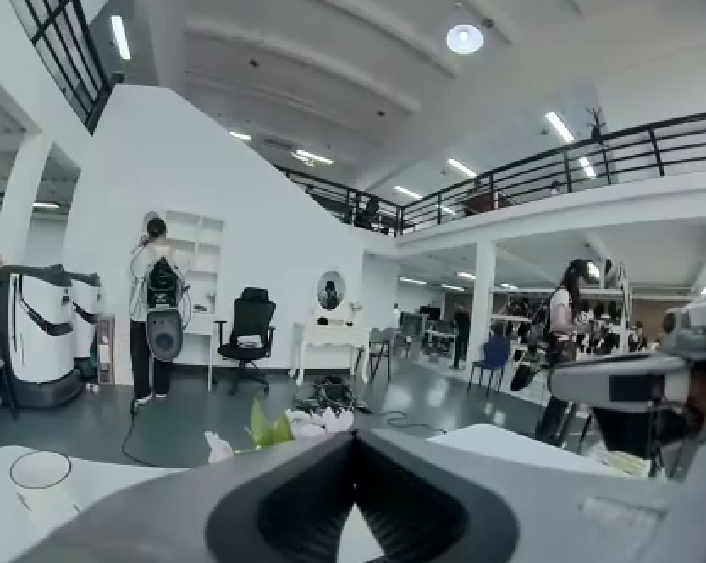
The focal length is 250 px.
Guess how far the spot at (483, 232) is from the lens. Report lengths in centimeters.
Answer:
370.0cm
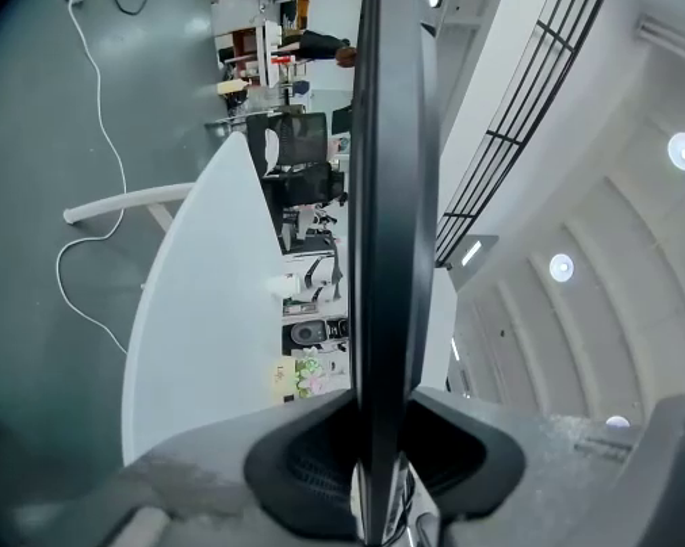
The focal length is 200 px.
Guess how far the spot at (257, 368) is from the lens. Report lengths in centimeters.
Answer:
48.4cm
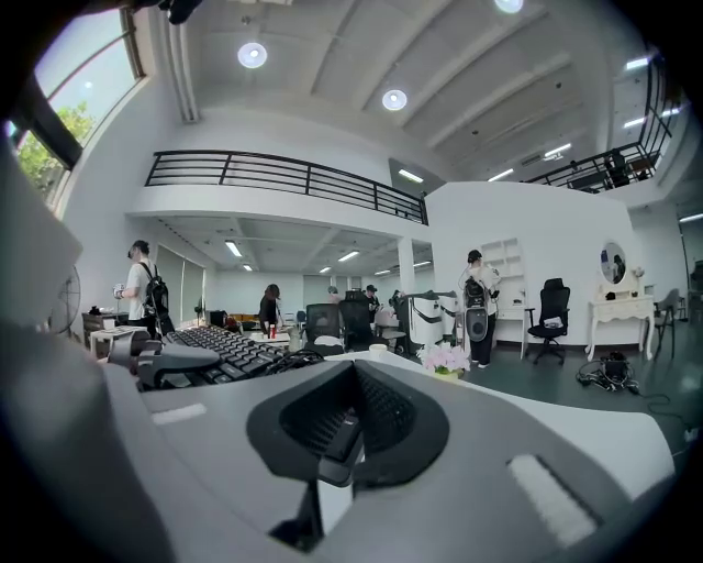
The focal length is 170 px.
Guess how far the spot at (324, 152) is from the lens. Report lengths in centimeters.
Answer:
289.8cm
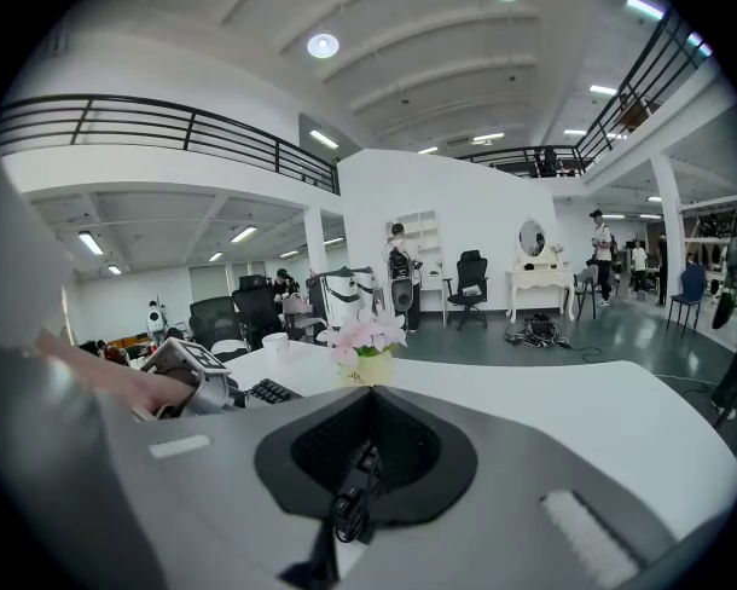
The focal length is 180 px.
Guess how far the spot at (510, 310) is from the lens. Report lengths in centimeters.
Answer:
244.1cm
